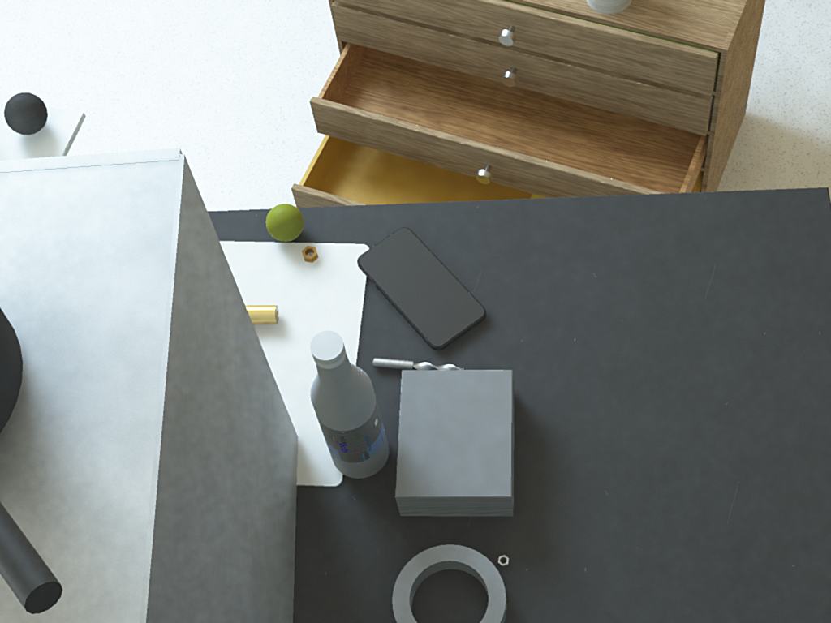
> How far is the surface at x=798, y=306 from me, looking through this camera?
around 4.8 feet
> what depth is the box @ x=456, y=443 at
around 4.5 feet
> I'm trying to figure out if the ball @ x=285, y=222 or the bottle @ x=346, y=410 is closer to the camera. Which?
the bottle
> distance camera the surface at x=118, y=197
around 3.3 feet
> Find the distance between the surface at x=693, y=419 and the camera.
around 4.6 feet
